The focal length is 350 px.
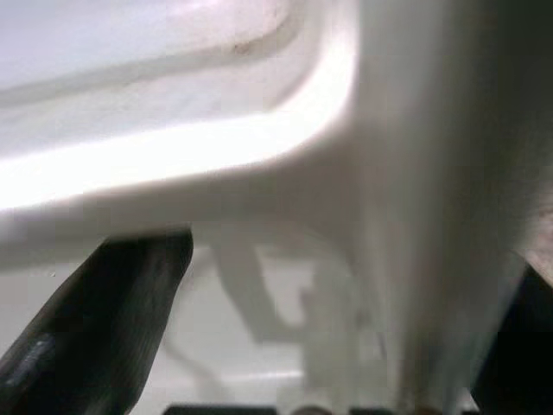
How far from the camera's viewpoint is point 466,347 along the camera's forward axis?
0.489 feet

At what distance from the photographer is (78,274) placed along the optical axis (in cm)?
7.2

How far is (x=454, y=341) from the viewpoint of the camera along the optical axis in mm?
143

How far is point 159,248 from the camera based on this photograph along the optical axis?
8.2 cm

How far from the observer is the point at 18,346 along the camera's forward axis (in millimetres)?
67
